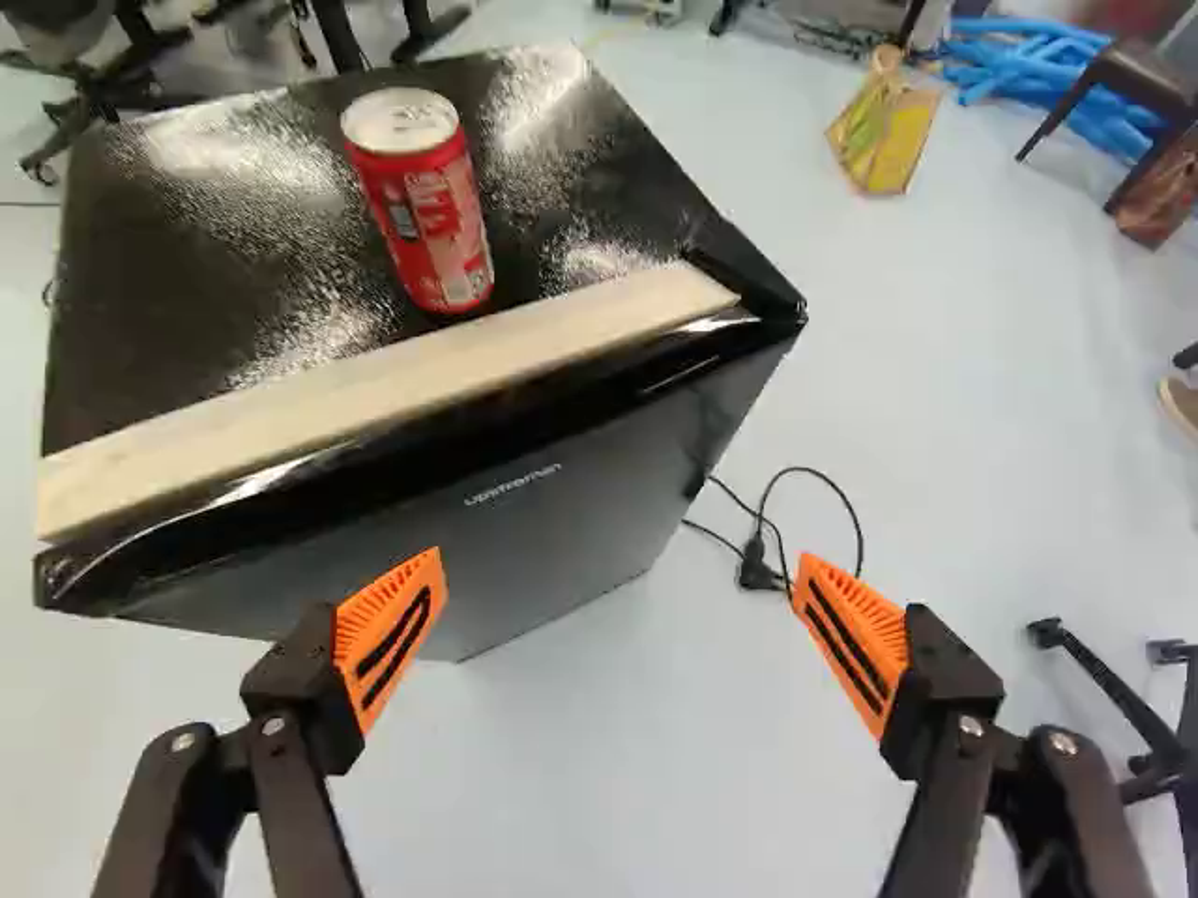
The distance separating the red drink can and the pale strip is roughly 10 centimetres.
Out of the red drink can and the pale strip, the one further from the camera is the pale strip.
To fit around the red drink can, the fingers should spread 6 centimetres.
